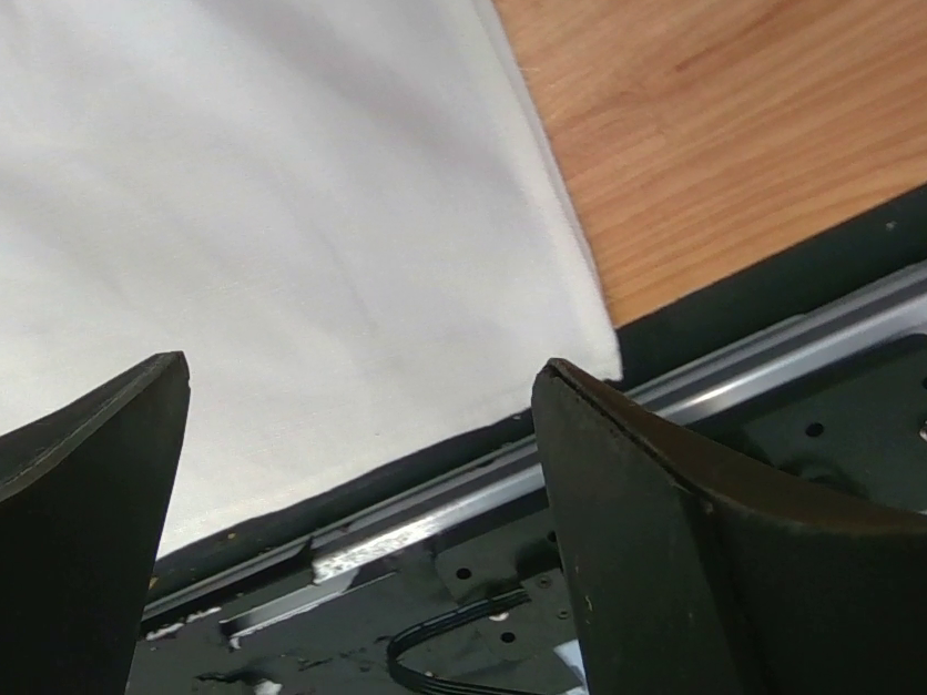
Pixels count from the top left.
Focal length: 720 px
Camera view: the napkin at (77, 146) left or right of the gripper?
left

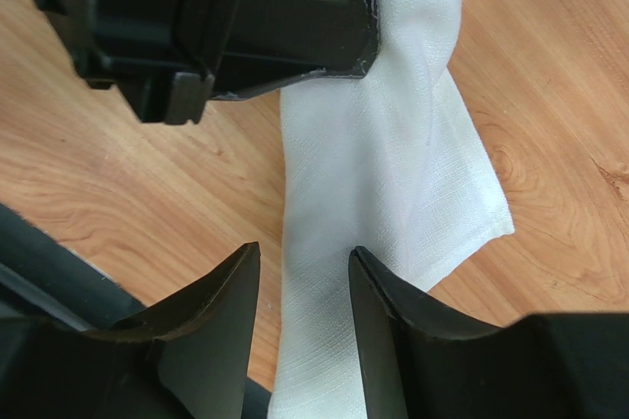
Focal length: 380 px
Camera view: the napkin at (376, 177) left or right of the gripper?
right

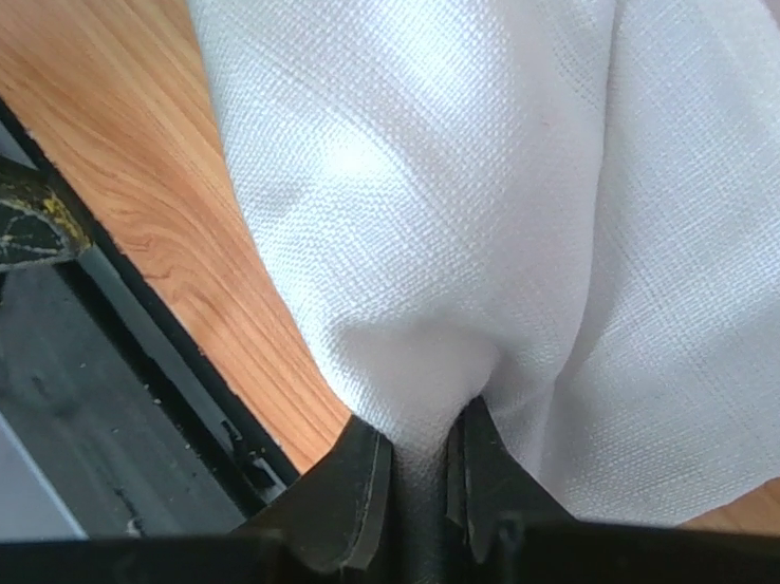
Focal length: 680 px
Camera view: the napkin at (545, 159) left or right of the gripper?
right

